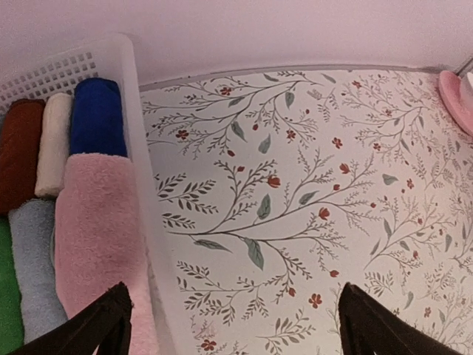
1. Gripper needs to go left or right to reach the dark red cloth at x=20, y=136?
left
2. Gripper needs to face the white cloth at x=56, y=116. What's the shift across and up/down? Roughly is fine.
20 cm to the left, 5 cm up
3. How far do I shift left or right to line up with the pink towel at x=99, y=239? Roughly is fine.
9 cm to the left
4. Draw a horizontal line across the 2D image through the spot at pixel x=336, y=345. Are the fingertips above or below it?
above
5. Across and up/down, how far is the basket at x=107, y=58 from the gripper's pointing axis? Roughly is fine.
15 cm to the left, 10 cm up
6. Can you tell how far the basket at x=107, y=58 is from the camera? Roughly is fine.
24 cm
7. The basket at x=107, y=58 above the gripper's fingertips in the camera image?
yes
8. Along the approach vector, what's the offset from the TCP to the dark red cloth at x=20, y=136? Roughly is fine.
14 cm
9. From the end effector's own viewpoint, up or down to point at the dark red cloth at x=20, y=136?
up
